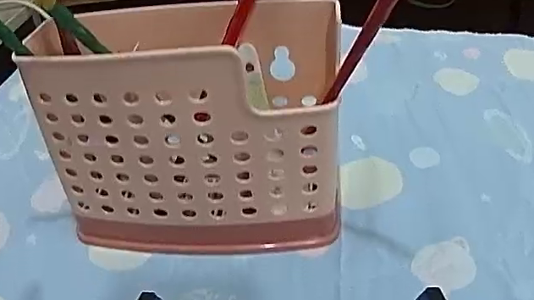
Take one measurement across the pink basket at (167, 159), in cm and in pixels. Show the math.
True span ≈ 16.0 cm
Opposite edges: (176, 4), (188, 251)
Span in the image = √((188 - 176)² + (251 - 4)²) = 247 px
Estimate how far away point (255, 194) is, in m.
0.318
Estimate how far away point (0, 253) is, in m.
0.351
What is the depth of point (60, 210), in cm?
37.9
